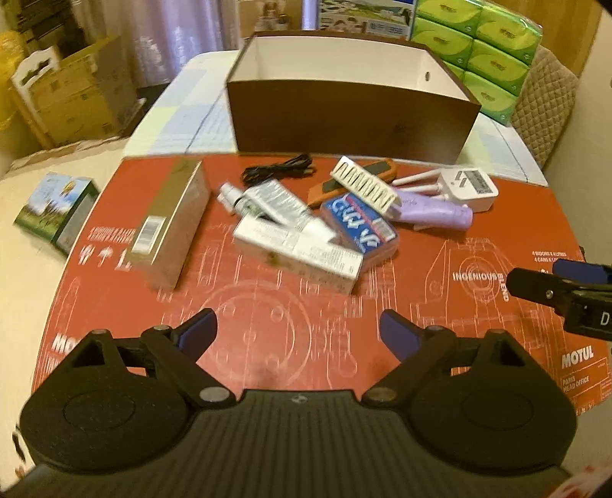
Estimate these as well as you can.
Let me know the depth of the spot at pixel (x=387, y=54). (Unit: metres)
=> 0.452 metres
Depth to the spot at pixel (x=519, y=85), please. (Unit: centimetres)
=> 38.4 centimetres
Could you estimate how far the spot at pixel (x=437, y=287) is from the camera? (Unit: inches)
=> 11.2 inches
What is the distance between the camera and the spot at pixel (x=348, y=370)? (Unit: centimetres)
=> 24.0 centimetres
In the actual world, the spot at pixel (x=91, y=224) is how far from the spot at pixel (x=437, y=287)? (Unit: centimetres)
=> 45.4 centimetres
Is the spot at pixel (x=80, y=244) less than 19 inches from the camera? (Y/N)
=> Y
